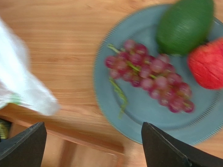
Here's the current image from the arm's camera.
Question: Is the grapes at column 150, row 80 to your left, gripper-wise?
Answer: No

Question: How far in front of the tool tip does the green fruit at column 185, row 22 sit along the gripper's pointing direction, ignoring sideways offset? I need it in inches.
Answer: Still 5.9 in.

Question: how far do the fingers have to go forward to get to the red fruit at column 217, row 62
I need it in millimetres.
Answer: Approx. 111 mm.

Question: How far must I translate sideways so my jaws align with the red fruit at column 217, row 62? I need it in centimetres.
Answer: Around 15.2 cm right.

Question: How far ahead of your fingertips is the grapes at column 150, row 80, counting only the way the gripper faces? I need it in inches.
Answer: Something like 4.6 in.

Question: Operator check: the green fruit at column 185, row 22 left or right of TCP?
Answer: That's right.

